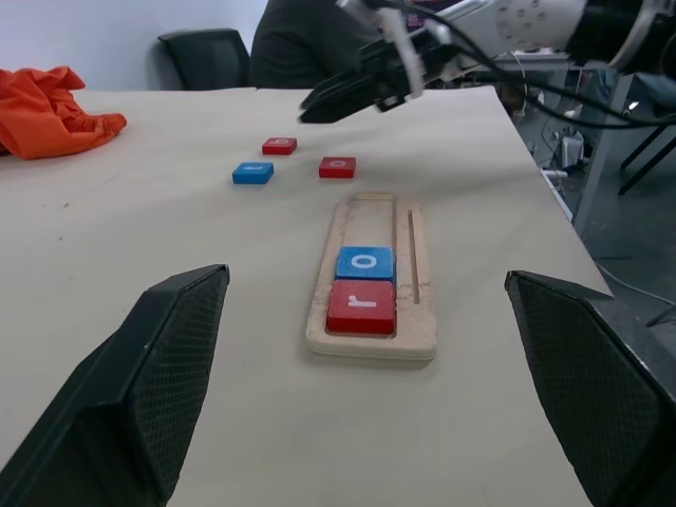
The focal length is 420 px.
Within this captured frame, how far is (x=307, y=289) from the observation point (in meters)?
0.241

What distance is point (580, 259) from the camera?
0.842 ft

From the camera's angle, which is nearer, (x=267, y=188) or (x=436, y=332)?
(x=436, y=332)

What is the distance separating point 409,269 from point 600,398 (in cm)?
17.1

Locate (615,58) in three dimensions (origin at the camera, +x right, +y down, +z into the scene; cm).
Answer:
(22.5, -16.1, 33.1)

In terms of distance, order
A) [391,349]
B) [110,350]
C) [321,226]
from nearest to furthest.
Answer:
[110,350], [391,349], [321,226]

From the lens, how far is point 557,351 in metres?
0.080

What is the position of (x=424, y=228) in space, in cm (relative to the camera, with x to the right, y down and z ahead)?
(6.2, -2.0, 29.6)

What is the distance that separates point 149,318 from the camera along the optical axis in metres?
0.069

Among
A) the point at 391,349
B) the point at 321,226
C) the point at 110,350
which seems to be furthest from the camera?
the point at 321,226

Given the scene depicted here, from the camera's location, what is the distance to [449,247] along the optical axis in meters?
0.272

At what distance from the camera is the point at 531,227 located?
0.956 feet

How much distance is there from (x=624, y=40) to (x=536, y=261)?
20.9 cm

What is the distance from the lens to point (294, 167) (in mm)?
403

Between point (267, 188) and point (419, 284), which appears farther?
point (267, 188)

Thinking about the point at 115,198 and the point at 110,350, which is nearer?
the point at 110,350

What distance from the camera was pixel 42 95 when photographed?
1.430 ft

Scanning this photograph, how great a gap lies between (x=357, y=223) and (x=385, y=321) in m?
0.112

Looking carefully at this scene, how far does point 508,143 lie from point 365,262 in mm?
301

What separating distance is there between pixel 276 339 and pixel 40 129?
0.392 metres

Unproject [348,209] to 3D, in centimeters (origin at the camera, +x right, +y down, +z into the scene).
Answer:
(0.9, -3.5, 30.8)

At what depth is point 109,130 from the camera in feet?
1.619
